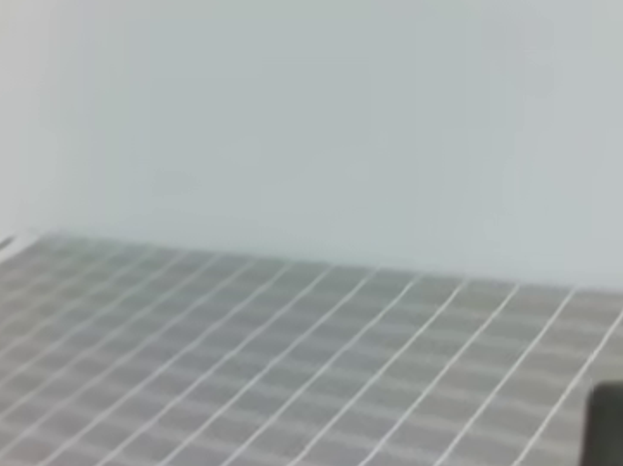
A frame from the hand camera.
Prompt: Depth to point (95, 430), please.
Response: approximately 81.6 centimetres

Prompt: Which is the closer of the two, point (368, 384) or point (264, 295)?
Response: point (368, 384)

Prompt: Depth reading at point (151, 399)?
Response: approximately 84.7 centimetres

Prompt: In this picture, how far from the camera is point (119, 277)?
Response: approximately 109.5 centimetres

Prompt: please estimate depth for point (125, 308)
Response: approximately 101.8 centimetres

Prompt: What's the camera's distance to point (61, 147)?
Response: approximately 115.1 centimetres

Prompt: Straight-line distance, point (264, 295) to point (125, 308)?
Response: approximately 14.3 centimetres

